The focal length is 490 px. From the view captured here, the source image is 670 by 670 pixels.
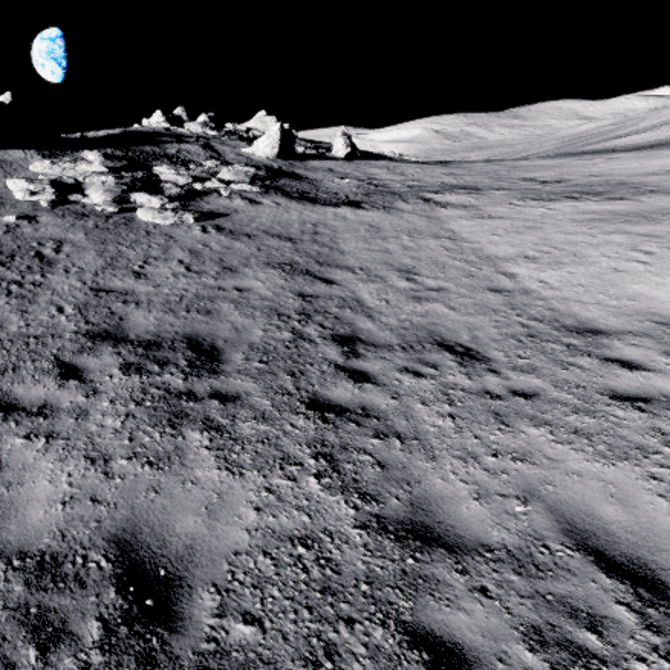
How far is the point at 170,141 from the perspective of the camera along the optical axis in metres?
27.4

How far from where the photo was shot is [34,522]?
4.53 meters

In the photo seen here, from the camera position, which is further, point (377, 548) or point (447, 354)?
point (447, 354)

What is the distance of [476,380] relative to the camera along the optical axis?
7.38 meters

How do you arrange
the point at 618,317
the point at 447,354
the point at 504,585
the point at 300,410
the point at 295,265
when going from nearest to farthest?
the point at 504,585 < the point at 300,410 < the point at 447,354 < the point at 618,317 < the point at 295,265

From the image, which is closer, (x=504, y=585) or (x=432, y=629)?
(x=432, y=629)

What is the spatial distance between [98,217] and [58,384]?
30.8 ft

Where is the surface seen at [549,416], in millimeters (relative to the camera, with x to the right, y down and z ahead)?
(2761, 1048, 6567)

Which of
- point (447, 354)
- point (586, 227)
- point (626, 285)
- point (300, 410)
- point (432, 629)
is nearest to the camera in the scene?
point (432, 629)

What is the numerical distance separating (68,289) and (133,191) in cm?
811

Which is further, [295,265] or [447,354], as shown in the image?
[295,265]

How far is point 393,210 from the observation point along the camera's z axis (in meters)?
17.8

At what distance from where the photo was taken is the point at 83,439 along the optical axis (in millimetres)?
5619

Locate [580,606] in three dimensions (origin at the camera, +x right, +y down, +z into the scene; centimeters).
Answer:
(198, 220, 418)

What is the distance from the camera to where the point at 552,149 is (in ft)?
250

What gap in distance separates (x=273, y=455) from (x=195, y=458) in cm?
88

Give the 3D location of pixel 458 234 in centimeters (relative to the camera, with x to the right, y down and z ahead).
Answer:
(360, -300, 1469)

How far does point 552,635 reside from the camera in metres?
3.95

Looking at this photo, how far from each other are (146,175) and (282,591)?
1918 centimetres

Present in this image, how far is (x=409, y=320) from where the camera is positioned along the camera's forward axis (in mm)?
9325

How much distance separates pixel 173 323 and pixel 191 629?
18.8 ft

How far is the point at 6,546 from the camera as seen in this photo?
168 inches

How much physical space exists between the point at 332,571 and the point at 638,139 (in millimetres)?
55763
